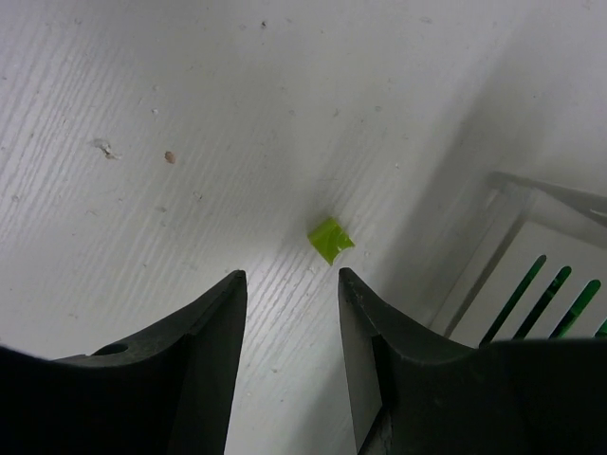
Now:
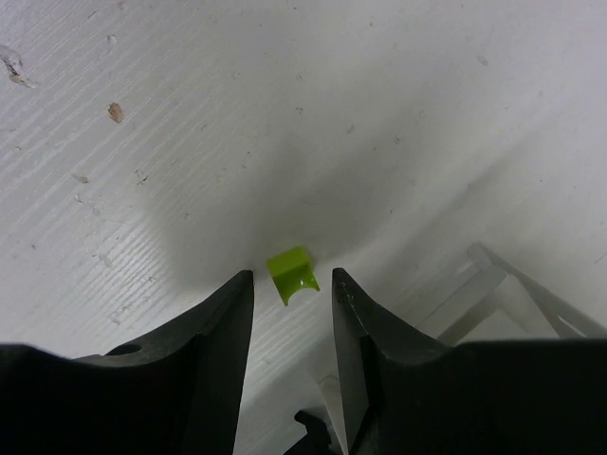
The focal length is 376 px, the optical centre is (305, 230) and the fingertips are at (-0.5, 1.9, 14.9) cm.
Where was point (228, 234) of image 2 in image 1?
[271, 222]
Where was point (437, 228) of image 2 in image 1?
[448, 169]
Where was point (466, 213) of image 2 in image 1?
[470, 148]
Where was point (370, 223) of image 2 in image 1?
[381, 181]
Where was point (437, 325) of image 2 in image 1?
[481, 260]
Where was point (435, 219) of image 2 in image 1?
[442, 161]
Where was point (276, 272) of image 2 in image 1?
[315, 240]
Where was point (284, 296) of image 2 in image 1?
[328, 259]
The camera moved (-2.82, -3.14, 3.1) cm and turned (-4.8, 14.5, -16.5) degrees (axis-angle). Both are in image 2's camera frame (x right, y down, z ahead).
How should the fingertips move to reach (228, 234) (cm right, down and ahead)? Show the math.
In image 1: (271, 222)
Lens distortion: small
With the camera's turn undone = (271, 222) rotated by (4.8, -14.5, 16.5) degrees = (180, 165)
Parallax in y = 165 - 234 = -69 px
Pixels from centre = 165 - 230 = -65 px
Depth = (focal length * move down - pixels from centre * move ahead) / parallax = (376 * (-3.14) - (-65) * 3.1) / (-69) = (-1180.64 - (-201.5)) / (-69) = -979.14 / (-69) = 14.2 cm
Right of the camera = (x - centre x) * depth / focal length = (228 - 305) * 14.2 / 376 = -2.9 cm
Down from the camera = (y - centre y) * depth / focal length = (234 - 230) * 14.2 / 376 = 0.2 cm
Offset = (right, down, depth) - fingertips = (-2.9, 0.2, 14.2) - (-0.5, 1.9, 14.9) = (-2.4, -1.7, -0.7) cm
If I closed now, would that point be between the fingertips? maybe
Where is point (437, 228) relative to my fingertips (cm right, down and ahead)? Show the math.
In image 1: (448, 169)
Lens distortion: small
With the camera's turn undone = (448, 169) rotated by (4.8, -14.5, 16.5) degrees = (364, 169)
Parallax in x = 364 - 437 = -73 px
Pixels from centre = 364 - 305 = 59 px
Depth = (focal length * move right - pixels from centre * move ahead) / parallax = (376 * (-2.82) - 59 * 3.1) / (-73) = (-1060.32 - 182.9) / (-73) = -1243.22 / (-73) = 17.0 cm
Right of the camera = (x - centre x) * depth / focal length = (437 - 305) * 17.0 / 376 = 6.0 cm
Down from the camera = (y - centre y) * depth / focal length = (228 - 230) * 17.0 / 376 = -0.1 cm
Offset = (right, down, depth) - fingertips = (6.0, -0.1, 17.0) - (-0.5, 1.9, 14.9) = (6.5, -2.0, 2.1) cm
If I closed now, would that point be between the fingertips? no
